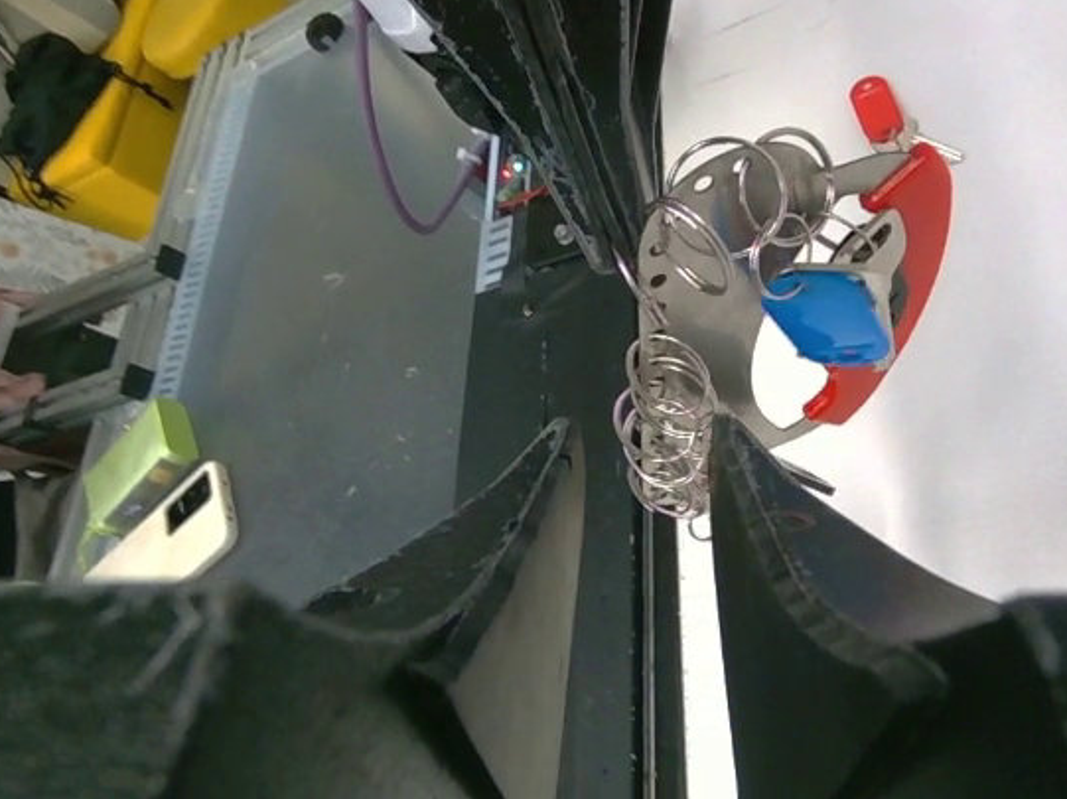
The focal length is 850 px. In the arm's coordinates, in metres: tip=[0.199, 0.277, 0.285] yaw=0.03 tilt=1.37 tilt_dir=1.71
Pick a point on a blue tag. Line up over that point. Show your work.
Blue tag: pixel (833, 322)
Where the gripper would land: (959, 622)
Offset right in the picture ≈ 0.023 m, after correcting for the viewing angle (in raw pixels, the point is left of the landing spot)
Offset up in the picture ≈ 0.037 m
Picture right, in the arm's axes = (cos(yaw), sin(yaw)) = (cos(0.03), sin(0.03)) = (1.000, 0.030)
Picture up, in the arm's axes = (-sin(yaw), cos(yaw)) = (-0.030, 1.000)
Move = offset right * picture right + offset up * picture up = 0.023 * (1.000, 0.030) + 0.037 * (-0.030, 1.000) = (0.022, 0.038) m
Target = tip + move = (0.199, 0.277) + (0.022, 0.038) = (0.221, 0.315) m
Distance to move = sqrt(0.022^2 + 0.038^2) = 0.044 m
Already lined up (within 0.02 m)? 0.044 >= 0.02, so no
